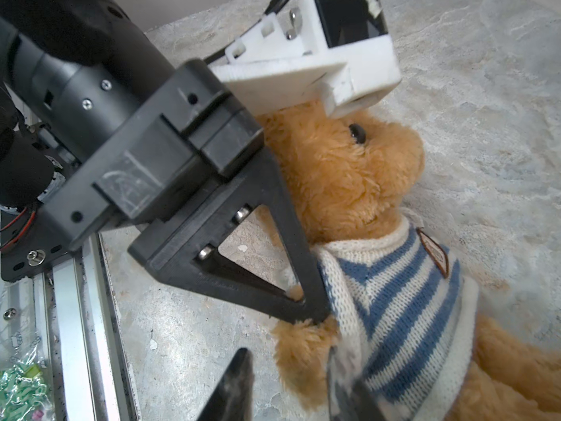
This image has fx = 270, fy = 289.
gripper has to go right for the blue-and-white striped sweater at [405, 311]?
Yes
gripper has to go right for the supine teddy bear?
Yes
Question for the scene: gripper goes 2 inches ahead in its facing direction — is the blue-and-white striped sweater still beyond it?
No
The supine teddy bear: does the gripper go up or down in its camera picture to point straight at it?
Down
